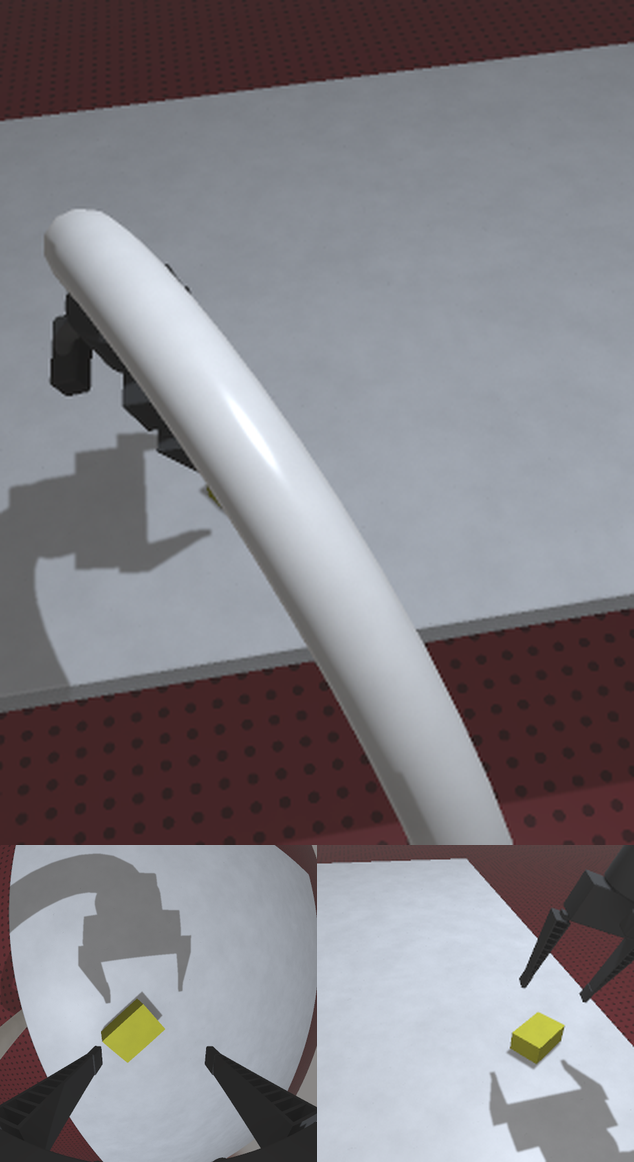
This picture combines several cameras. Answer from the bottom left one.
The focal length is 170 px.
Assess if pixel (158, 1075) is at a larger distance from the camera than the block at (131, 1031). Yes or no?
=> Yes.
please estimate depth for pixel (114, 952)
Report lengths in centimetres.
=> Roughly 23.6 centimetres.
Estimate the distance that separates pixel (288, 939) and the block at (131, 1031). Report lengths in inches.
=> Roughly 19.9 inches.
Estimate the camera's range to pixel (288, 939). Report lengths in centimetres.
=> Roughly 38.3 centimetres.
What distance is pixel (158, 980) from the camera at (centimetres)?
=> Roughly 27.1 centimetres.
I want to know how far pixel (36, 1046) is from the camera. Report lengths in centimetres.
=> Roughly 22.3 centimetres.
